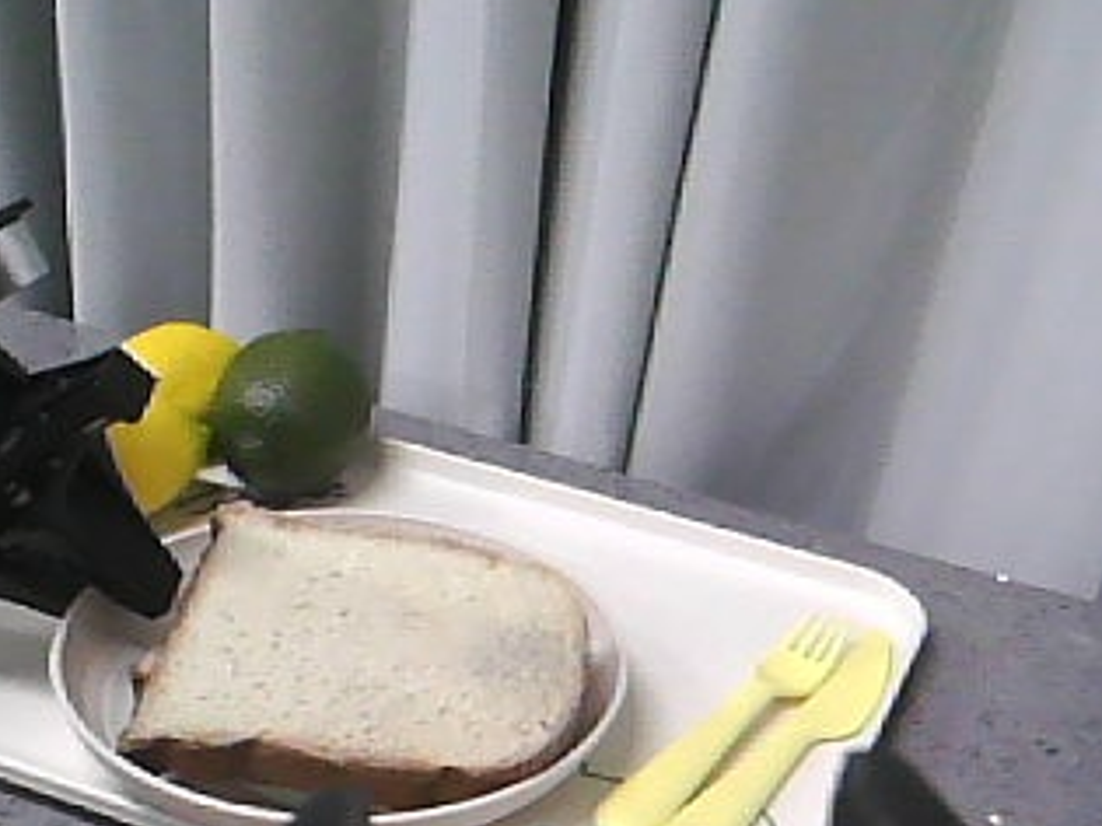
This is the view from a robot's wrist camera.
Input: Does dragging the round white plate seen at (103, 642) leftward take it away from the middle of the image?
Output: yes
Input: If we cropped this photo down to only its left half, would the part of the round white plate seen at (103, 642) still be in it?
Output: yes
